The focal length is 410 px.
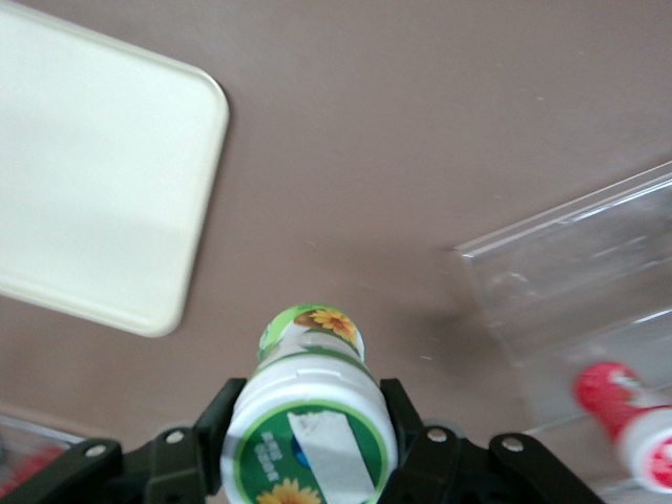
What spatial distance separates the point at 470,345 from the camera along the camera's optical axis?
0.435 meters

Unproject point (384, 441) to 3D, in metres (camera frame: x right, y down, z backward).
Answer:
(0.013, 0.056, -0.119)

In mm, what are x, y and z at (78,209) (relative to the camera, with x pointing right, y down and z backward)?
(-259, -43, -395)

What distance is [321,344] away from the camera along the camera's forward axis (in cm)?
14.8

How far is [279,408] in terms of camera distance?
117mm

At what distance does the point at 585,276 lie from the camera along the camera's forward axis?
0.414m

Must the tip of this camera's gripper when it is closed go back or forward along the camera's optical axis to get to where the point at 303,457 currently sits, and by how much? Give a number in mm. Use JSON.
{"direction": "back", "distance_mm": 36}

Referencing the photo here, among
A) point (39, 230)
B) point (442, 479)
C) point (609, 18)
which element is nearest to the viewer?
point (442, 479)

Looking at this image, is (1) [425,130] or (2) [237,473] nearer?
(2) [237,473]

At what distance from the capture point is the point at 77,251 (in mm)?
406

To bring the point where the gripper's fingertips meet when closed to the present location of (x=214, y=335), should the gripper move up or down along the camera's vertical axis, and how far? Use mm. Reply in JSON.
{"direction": "down", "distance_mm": 35}

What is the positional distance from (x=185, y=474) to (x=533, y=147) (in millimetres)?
396

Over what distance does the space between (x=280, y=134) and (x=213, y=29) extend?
0.107m

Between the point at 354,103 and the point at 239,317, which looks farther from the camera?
the point at 239,317

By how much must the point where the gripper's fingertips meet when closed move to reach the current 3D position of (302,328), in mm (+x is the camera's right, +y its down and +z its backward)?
(-6, -21, -18)

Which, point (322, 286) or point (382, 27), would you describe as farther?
point (322, 286)

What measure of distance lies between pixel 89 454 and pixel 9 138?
408mm

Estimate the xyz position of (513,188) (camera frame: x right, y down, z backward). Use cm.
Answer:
(16.8, -6.2, -39.2)

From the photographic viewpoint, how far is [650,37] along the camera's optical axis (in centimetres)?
35.8

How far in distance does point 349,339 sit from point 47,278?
0.386m

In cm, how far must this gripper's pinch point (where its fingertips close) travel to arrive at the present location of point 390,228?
26.6

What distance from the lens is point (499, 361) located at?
1.442 ft

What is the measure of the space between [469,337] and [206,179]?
315 millimetres

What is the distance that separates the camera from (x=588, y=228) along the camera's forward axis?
40.2 cm

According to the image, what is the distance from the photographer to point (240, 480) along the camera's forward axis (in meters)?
0.119

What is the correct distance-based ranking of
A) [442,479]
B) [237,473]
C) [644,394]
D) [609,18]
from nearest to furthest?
[442,479]
[237,473]
[644,394]
[609,18]

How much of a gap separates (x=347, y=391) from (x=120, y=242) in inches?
14.36
